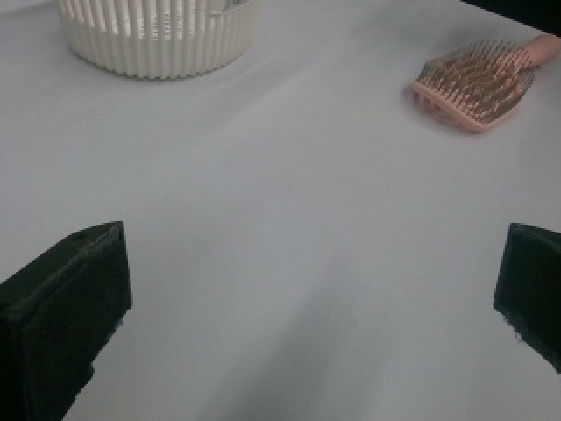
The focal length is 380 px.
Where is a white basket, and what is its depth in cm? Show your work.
Location: (191, 32)
Edges: (67, 39), (249, 39)
Apparent span = 249 - 67 = 182 px
Real span ≈ 12.7 cm
Depth = focal length * real span / apparent span = 380 * 12.7 / 182 = 26.5 cm
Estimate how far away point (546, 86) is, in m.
0.376
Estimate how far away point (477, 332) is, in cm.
18.4
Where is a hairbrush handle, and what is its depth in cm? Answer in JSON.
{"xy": [542, 48], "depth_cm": 38.1}
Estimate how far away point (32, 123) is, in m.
0.221
